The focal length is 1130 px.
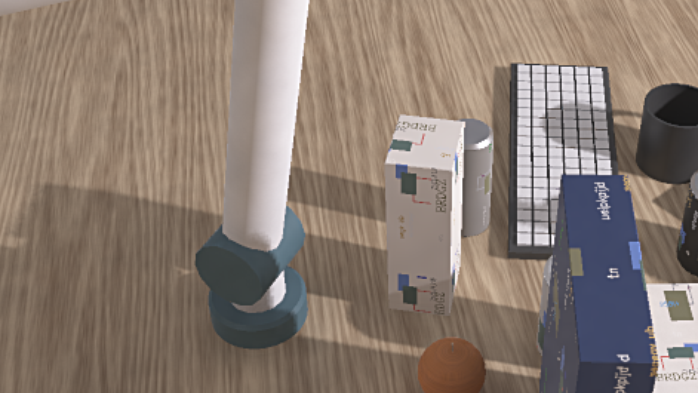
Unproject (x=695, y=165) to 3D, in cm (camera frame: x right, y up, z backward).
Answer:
(40.8, 3.6, -129.8)

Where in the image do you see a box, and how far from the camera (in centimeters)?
[595,362], 77.0 centimeters

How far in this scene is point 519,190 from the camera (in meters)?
1.29

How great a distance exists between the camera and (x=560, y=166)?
1321 millimetres

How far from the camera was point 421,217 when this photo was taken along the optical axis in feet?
3.58

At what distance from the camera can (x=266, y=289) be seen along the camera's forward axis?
110.3 cm

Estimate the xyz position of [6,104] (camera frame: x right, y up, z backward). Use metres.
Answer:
(-0.432, 0.117, -1.484)

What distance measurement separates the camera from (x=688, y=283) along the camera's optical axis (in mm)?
1157

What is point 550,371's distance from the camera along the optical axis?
983mm

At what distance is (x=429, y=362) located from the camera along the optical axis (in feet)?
3.50

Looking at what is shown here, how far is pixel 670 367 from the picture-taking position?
42.39 inches
